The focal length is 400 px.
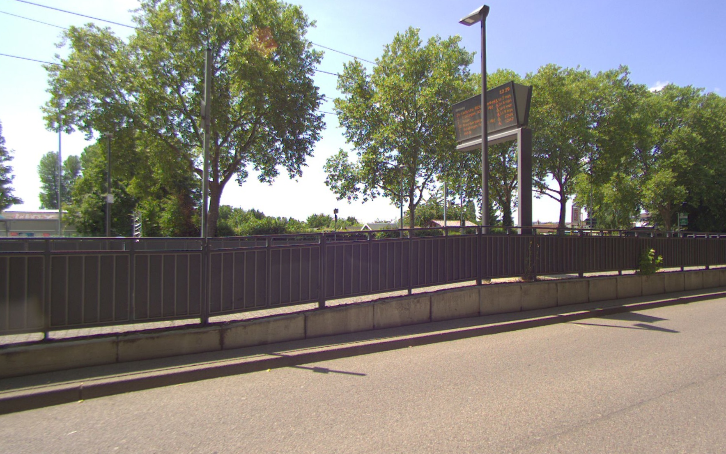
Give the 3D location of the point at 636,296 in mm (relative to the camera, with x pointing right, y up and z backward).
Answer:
(5465, -1326, -8124)

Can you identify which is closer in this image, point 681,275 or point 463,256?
point 463,256

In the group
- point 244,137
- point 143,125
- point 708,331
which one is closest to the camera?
point 708,331

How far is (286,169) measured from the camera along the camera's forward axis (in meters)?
30.8

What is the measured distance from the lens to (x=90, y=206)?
4833 centimetres

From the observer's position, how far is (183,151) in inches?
1053

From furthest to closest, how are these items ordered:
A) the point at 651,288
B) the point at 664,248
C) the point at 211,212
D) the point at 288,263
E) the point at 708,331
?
the point at 211,212 → the point at 664,248 → the point at 651,288 → the point at 708,331 → the point at 288,263

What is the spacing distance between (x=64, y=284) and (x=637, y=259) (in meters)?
10.4

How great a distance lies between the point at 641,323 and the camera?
6.32m

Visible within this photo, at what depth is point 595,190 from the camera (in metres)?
60.0

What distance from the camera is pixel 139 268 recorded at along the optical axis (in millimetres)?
4174

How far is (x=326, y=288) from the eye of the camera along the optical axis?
17.3 ft

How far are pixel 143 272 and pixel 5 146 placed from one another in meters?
30.8

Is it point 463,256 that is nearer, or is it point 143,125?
point 463,256

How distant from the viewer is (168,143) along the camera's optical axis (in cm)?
2639

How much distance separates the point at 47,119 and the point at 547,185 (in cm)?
4656

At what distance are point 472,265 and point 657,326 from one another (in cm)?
286

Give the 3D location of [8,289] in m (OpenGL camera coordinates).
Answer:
(-3.22, -0.55, -3.64)

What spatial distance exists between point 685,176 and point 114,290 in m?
68.7

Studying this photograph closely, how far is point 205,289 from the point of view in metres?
4.49

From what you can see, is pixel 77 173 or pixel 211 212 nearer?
pixel 211 212

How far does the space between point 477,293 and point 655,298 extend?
4.63 metres

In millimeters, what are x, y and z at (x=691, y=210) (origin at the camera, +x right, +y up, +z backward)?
(50546, 2504, -62766)
